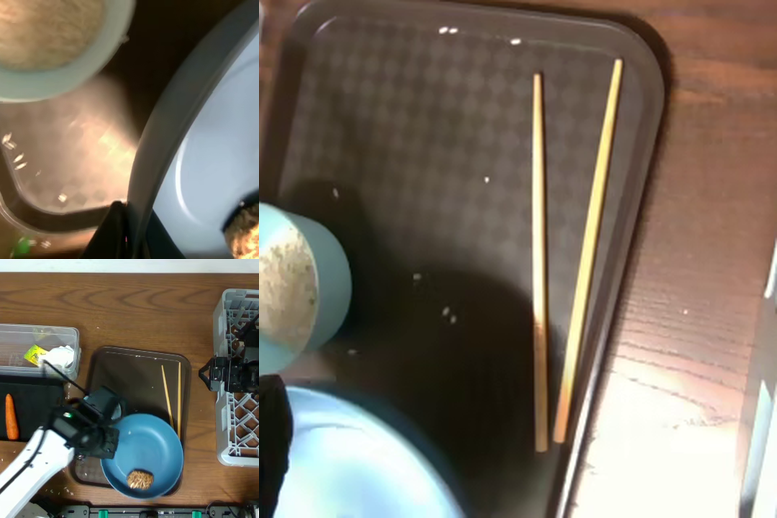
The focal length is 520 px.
Along the approach direction, how far is the light-blue cup at (270, 286) past the fingertips? Answer in meters.
0.272 m.
Left or right: which way must the jaws travel to line up with the light-blue cup at (270, 286)?
Left.
